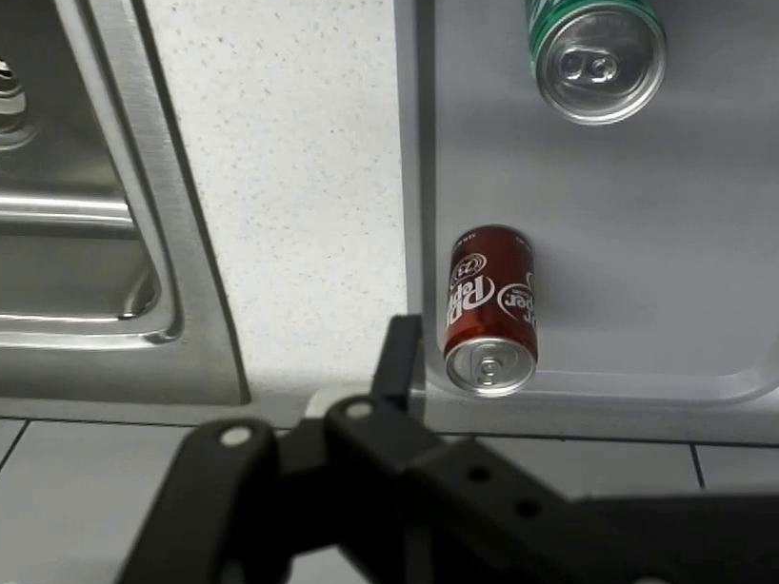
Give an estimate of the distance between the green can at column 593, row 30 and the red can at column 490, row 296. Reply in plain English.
The red can at column 490, row 296 lies at a distance from the green can at column 593, row 30 of about 185 millimetres.

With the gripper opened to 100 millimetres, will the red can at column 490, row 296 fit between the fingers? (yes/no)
yes

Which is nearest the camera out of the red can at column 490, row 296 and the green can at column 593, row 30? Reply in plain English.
From the camera's viewpoint, the closer of the red can at column 490, row 296 and the green can at column 593, row 30 is the green can.

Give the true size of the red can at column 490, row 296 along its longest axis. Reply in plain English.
Taking its longest dimension, the red can at column 490, row 296 measures about 114 millimetres.

